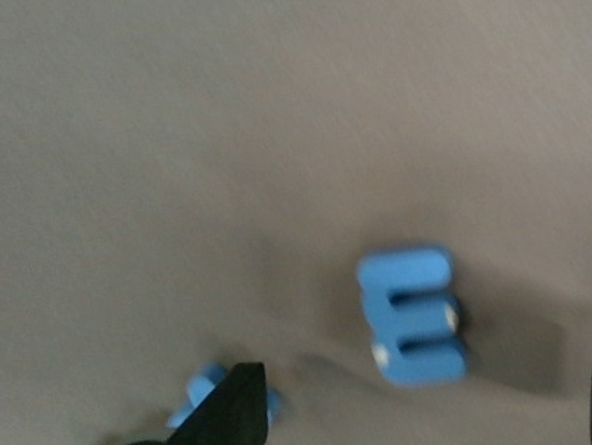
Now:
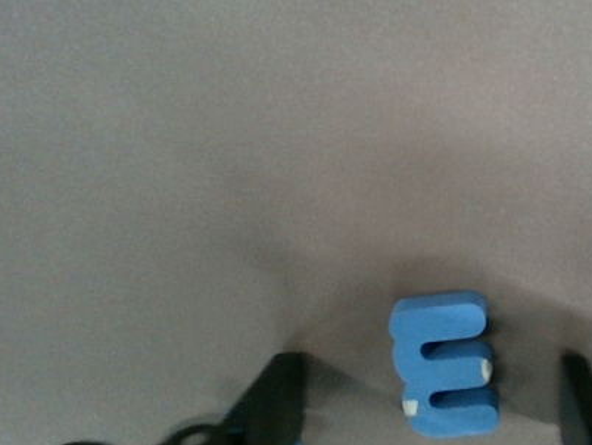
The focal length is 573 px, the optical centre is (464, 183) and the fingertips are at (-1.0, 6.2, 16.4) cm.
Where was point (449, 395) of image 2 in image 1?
[418, 345]
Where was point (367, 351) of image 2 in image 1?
[339, 304]
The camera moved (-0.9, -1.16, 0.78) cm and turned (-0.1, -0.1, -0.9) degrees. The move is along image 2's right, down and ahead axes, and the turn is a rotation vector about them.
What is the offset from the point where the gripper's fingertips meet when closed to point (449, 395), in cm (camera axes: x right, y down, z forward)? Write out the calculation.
Same point in image 1: (418, 345)
Lens distortion: small
Corrected for the turn = (418, 345) rotated by (0.1, 0.1, 0.9) degrees = (416, 343)
Shift in y = 343 - 395 = -52 px
Pixels from centre = 343 - 183 = 160 px
Depth = (focal length × move down - pixels from centre × move ahead) / shift = (573 × (-1.16) - 160 × 0.78) / (-52) = (-664.68 - 124.8) / (-52) = -789.48 / (-52) = 15.2 cm
Right of the camera = (x - centre x) × depth / focal length = (449 - 464) × 15.2 / 573 = -0.4 cm
Down from the camera = (y - centre y) × depth / focal length = (395 - 183) × 15.2 / 573 = 5.6 cm
From the fingertips = (right, down, depth) - fingertips = (-0.4, 5.6, 15.2) - (-1.0, 6.2, 16.4) = (0.6, -0.6, -1.2) cm
Between the fingers? yes
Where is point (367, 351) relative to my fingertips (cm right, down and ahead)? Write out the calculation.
Same point in image 1: (339, 304)
Lens distortion: small
Corrected for the turn = (339, 304) rotated by (0.1, 0.1, 0.9) degrees = (338, 301)
Shift in y = 301 - 351 = -50 px
Pixels from centre = 301 - 183 = 118 px
Depth = (focal length × move down - pixels from centre × move ahead) / shift = (573 × (-1.16) - 118 × 0.78) / (-50) = (-664.68 - 92.04) / (-50) = -756.72 / (-50) = 15.1 cm
Right of the camera = (x - centre x) × depth / focal length = (367 - 464) × 15.1 / 573 = -2.6 cm
Down from the camera = (y - centre y) × depth / focal length = (351 - 183) × 15.1 / 573 = 4.4 cm
From the fingertips = (right, down, depth) - fingertips = (-2.6, 4.4, 15.1) - (-1.0, 6.2, 16.4) = (-1.6, -1.8, -1.3) cm
Between the fingers? no
